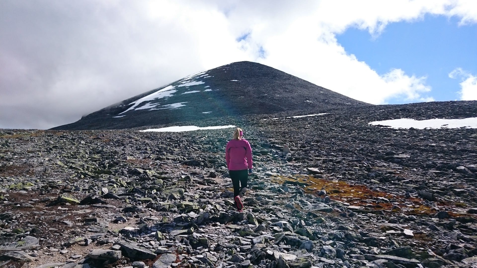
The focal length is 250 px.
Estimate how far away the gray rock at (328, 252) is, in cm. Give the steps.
Endpoints: (319, 254), (336, 254)
Physical size ≈ 36.4 cm
Size in the image = 336 − 319 = 17 px
Depth = focal length × physical size / size in the image = 250 × 36.4 / 17 = 535.3 cm
